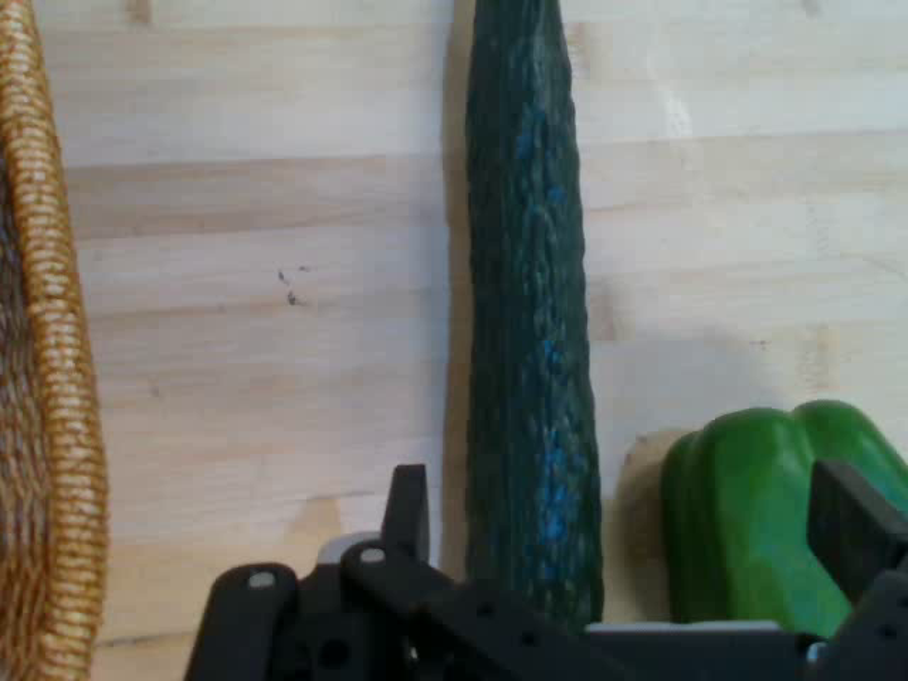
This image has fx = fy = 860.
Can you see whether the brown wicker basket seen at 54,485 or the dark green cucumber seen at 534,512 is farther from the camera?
The dark green cucumber
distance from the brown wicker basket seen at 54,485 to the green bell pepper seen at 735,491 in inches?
6.6 in
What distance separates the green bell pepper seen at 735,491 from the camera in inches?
9.2 in
